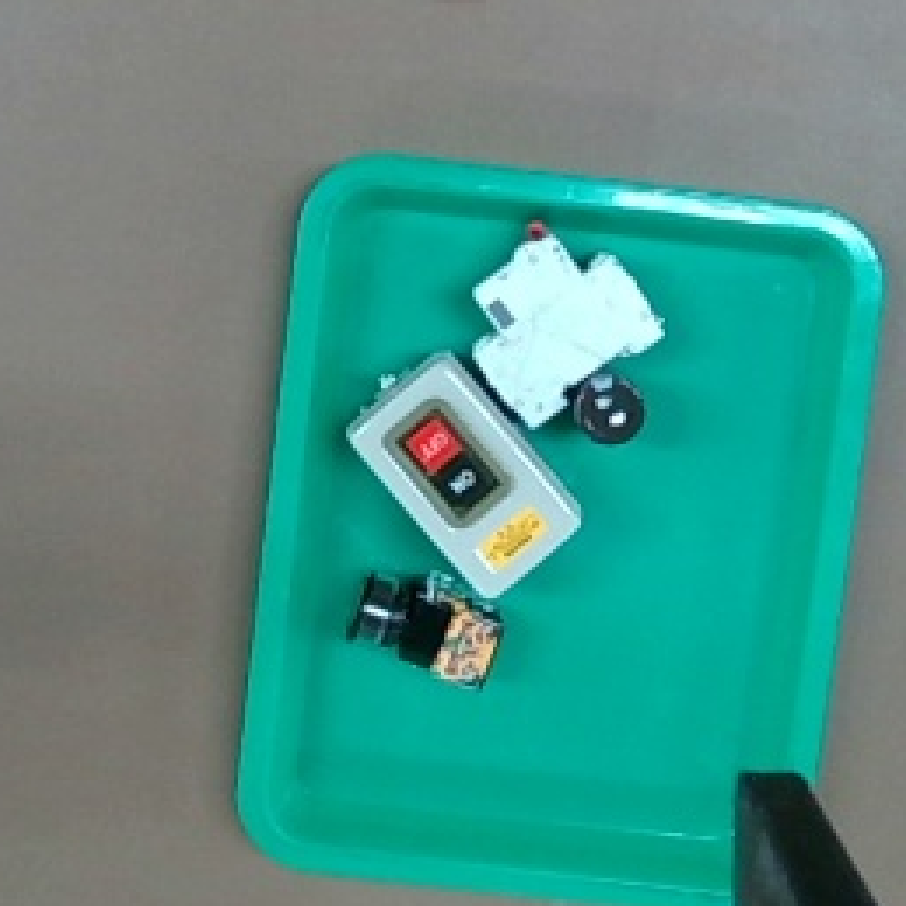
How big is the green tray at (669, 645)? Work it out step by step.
True size ≈ 32.8 cm
Edges: (516, 891), (599, 183)
Size in pixels = √((599 - 516)² + (891 - 183)²) = 713 px
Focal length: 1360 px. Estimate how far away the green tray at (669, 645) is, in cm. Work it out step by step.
Distance from the camera = focal length · true size / size in pixels = 1360 · 32.8 / 713 = 62.6 cm
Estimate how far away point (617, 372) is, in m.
0.631
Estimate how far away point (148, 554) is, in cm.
63.7
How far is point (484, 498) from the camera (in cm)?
58.5
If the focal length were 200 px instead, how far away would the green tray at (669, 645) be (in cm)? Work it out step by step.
Distance from the camera = focal length · true size / size in pixels = 200 · 32.8 / 713 = 9.2 cm
